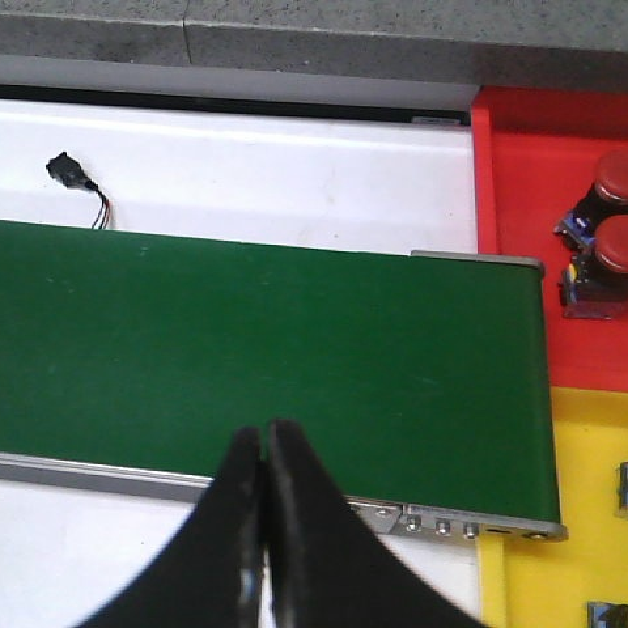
**Question:** If each half of the frame held a separate inventory, which half's inventory, right or left, would be missing the yellow plastic tray located at (537, 585)?
**Answer:** Left

**Question:** Is the pixel column number of the yellow plastic tray located at (537, 585) lower than that of the image's centre column?
**Answer:** No

